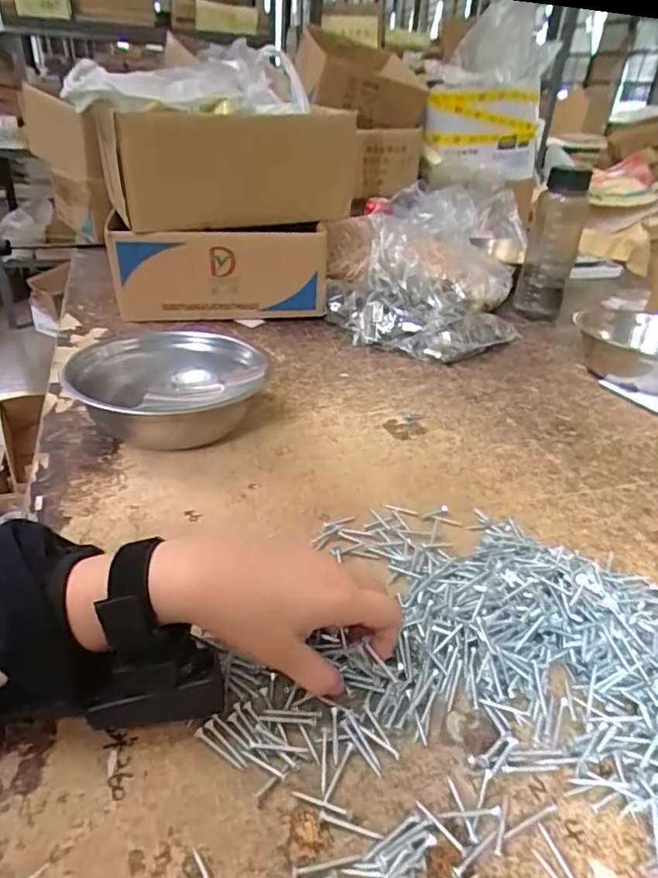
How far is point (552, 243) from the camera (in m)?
0.954
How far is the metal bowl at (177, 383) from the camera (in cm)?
58.2
